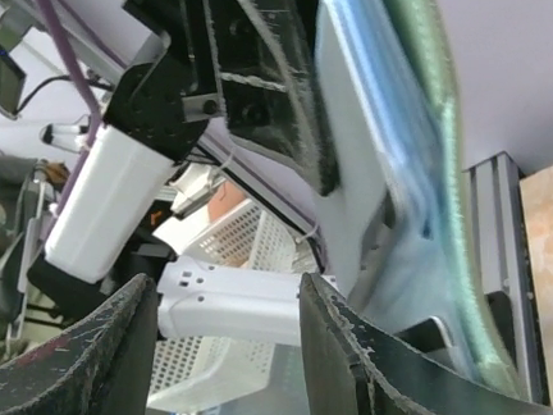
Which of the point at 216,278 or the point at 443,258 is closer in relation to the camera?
the point at 443,258

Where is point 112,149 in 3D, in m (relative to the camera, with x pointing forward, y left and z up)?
(0.359, 0.108, 0.038)

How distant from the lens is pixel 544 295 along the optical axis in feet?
1.77

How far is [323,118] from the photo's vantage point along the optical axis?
0.14 metres

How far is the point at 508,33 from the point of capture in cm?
60.2

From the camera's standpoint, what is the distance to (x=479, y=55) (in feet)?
2.06

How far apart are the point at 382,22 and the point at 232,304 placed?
0.38 metres

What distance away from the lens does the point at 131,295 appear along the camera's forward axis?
0.396 feet

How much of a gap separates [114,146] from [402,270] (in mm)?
277

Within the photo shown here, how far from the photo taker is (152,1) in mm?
281

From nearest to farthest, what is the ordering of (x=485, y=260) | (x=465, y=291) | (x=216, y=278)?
(x=465, y=291)
(x=216, y=278)
(x=485, y=260)

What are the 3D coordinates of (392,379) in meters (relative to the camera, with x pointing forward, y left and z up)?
(0.081, -0.017, -0.025)

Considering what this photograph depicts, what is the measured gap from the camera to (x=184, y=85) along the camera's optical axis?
302mm

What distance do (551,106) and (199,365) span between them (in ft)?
2.11

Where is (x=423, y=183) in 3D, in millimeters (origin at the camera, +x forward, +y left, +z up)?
(102, -26, 4)

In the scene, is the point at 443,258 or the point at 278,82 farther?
the point at 278,82

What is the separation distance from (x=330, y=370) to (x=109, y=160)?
300 millimetres

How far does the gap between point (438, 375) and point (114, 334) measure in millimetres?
55

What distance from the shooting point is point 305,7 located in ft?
0.54

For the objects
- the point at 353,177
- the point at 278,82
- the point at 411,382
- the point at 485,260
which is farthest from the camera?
the point at 485,260

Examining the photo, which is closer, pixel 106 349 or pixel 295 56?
pixel 106 349

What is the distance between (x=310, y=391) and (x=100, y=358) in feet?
0.18

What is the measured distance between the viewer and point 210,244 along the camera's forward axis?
1.01 meters
